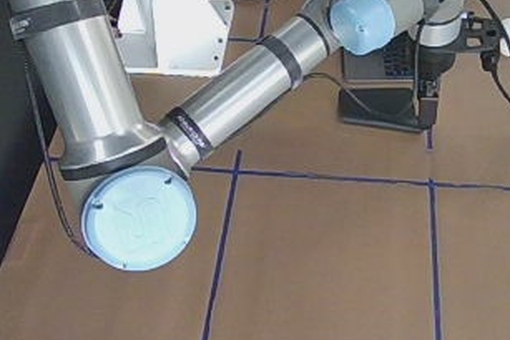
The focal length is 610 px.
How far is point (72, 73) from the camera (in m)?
0.606
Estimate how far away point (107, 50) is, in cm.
62.0
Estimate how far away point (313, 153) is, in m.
1.282
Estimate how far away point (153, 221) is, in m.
0.642
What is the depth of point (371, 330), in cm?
105.8
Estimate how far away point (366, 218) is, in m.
1.190
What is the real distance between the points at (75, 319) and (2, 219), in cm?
37.2
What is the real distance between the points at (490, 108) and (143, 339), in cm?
86.5
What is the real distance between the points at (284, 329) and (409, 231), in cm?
30.7
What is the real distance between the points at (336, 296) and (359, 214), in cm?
18.1
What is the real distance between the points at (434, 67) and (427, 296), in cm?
41.4
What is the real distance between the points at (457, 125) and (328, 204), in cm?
35.4
